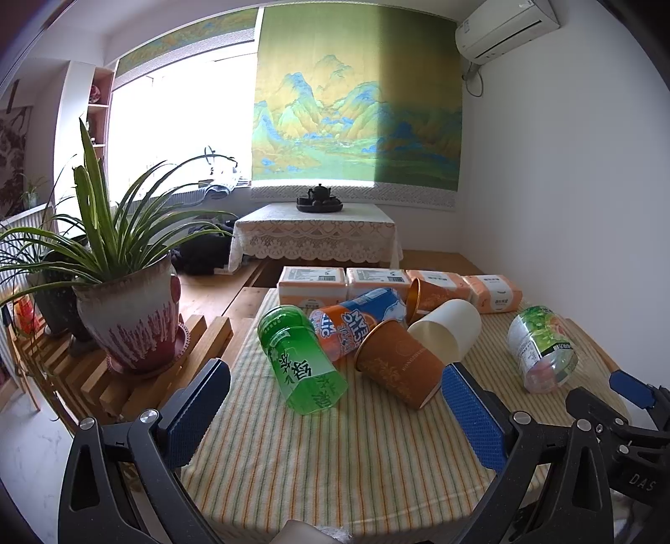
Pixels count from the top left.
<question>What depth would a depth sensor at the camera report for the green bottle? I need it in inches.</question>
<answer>8.5 inches</answer>
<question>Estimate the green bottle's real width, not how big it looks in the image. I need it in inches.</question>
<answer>2.1 inches</answer>
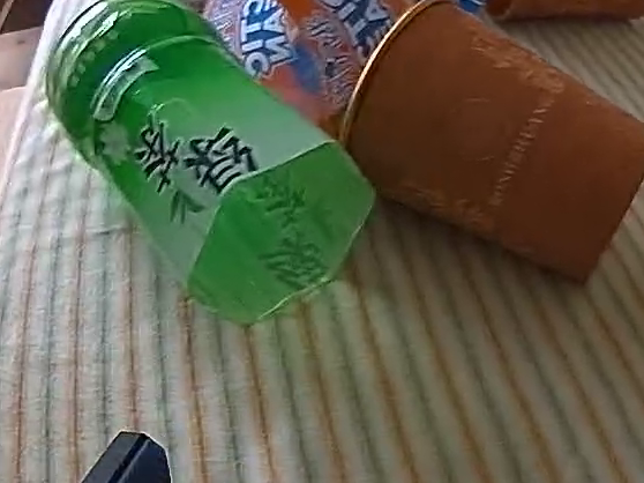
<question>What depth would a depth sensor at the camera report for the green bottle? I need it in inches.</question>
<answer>7.0 inches</answer>
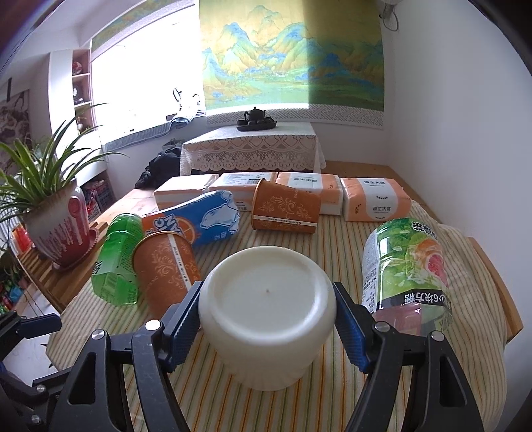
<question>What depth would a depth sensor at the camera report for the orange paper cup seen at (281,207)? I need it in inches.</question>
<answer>10.2 inches</answer>
